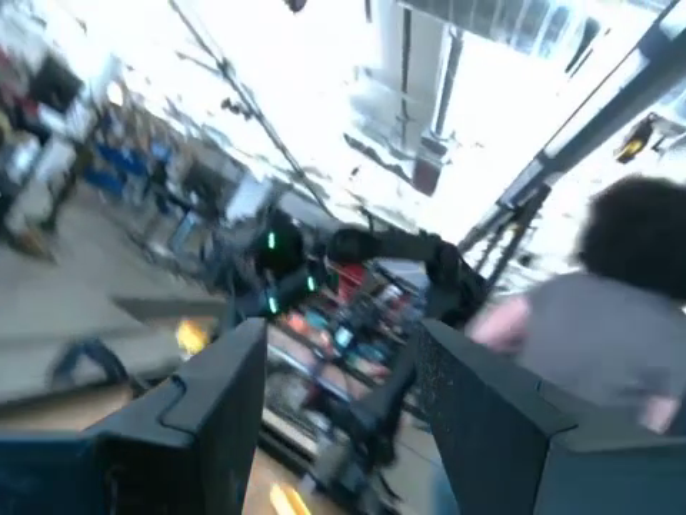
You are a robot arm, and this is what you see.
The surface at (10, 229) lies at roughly 3.668 metres from the camera.
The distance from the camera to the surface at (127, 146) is 4.655 metres.
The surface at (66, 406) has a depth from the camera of 0.551 metres.
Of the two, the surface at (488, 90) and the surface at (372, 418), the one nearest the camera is the surface at (372, 418).
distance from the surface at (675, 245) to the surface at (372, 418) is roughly 0.503 metres
